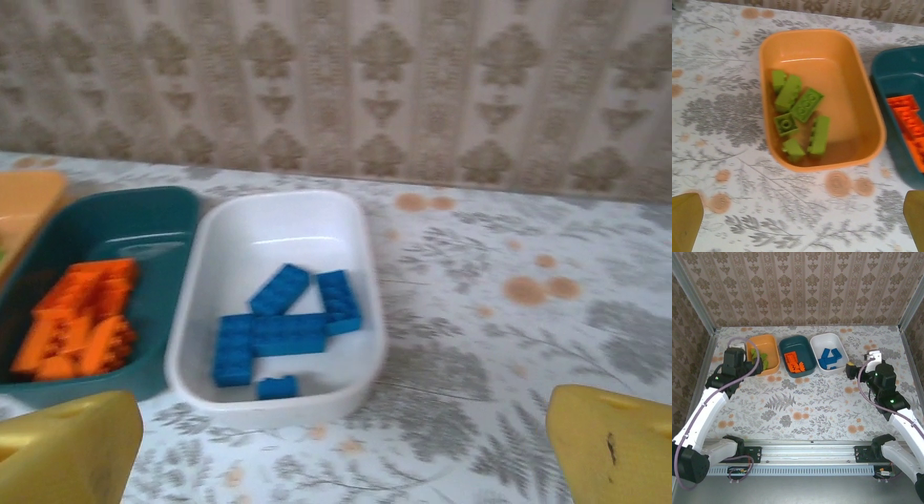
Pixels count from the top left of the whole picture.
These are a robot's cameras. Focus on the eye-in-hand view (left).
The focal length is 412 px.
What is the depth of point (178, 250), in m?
0.481
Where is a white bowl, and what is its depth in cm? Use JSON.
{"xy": [285, 205], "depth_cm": 45.2}
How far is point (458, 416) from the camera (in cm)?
32.9
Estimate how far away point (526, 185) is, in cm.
55.5
